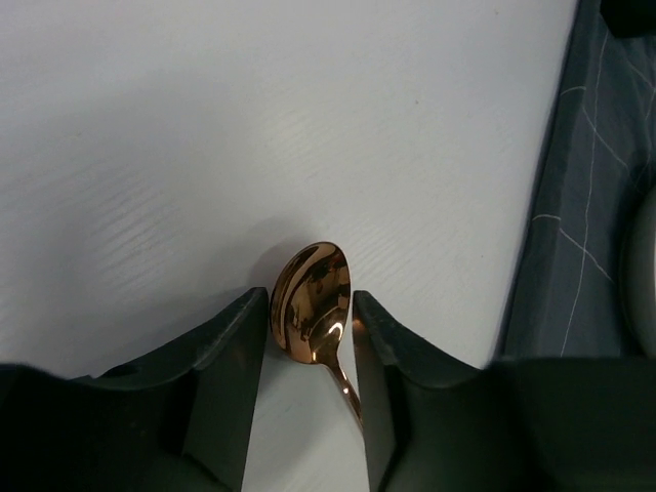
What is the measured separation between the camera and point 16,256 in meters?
0.11

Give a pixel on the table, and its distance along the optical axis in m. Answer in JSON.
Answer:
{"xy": [256, 122], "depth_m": 0.147}

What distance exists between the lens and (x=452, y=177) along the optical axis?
20.7 cm

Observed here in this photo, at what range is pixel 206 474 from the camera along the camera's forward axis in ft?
0.25

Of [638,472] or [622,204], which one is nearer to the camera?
[638,472]

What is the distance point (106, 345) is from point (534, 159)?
253 mm

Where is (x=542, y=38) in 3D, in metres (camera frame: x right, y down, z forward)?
(0.143, -0.140, 0.259)

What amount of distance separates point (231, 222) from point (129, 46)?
63 millimetres

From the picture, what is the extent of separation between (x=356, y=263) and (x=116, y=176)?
96 mm

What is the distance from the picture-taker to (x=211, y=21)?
0.14m

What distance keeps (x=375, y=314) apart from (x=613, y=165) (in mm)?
298

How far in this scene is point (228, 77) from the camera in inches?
5.55

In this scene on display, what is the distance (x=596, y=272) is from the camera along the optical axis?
0.28m

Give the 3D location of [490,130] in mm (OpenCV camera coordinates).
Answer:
(94, -69, 226)

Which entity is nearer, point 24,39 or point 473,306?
point 24,39

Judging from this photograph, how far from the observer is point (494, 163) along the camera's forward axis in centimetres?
22.7

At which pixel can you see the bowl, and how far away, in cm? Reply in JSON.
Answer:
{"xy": [644, 272], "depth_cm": 28.5}

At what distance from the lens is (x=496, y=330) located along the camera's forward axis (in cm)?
22.8
